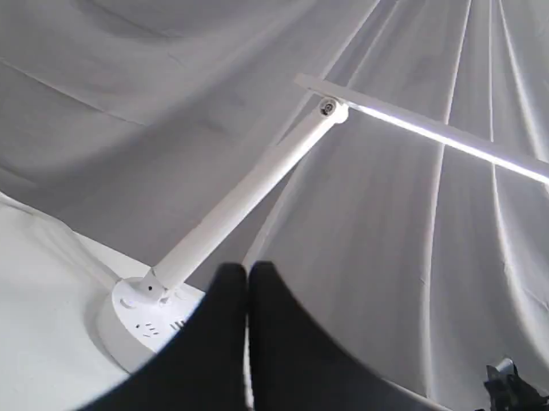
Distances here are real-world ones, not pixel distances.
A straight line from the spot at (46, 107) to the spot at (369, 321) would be one hundred four centimetres long.
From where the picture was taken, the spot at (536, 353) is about one hundred sixty-seven centimetres away.
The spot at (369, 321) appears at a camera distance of one hundred forty-eight centimetres.
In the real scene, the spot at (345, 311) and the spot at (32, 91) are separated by one hundred one centimetres, point to point.
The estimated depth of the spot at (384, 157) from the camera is one hundred forty-one centimetres.
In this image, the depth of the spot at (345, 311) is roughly one hundred forty-six centimetres.
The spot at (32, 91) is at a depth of one hundred twenty-seven centimetres.
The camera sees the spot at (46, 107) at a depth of one hundred twenty-eight centimetres.
